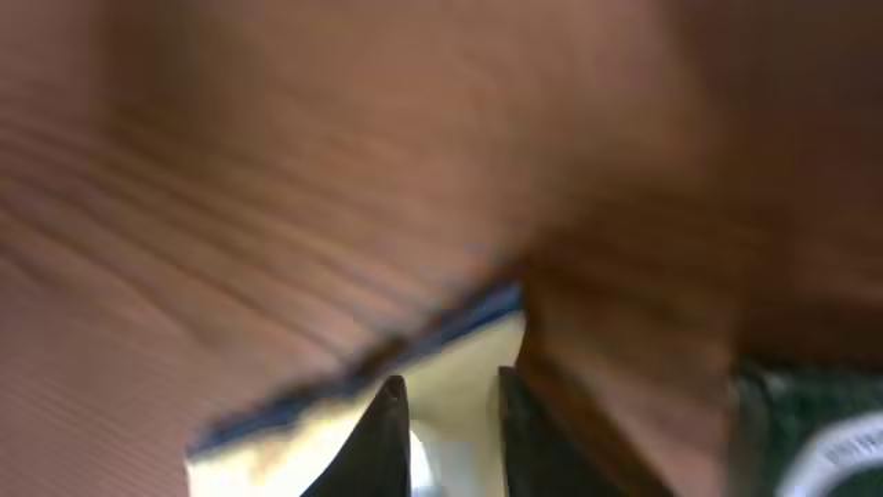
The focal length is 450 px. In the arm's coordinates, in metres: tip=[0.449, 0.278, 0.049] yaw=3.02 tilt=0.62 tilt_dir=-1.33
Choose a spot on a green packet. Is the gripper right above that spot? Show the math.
Green packet: at (807, 420)
Spot straight below the gripper: (474, 379)
Error right in the picture ≈ 0.082 m
Error up in the picture ≈ -0.005 m
Picture right, in the arm's axes = (cos(yaw), sin(yaw)) = (cos(3.02), sin(3.02)) = (-0.993, 0.121)
Picture up, in the arm's axes = (-sin(yaw), cos(yaw)) = (-0.121, -0.993)
Move = error right × picture right + error up × picture up = 0.082 × (-0.993, 0.121) + (-0.005) × (-0.121, -0.993) = (-0.081, 0.015) m
Goal = tip + move = (0.449, 0.278) + (-0.081, 0.015) = (0.368, 0.293) m
Length of the move = √((-0.081)² + 0.015²) = 0.082 m
Lined up (within 0.02 m)? 0.082 ≥ 0.02, so no
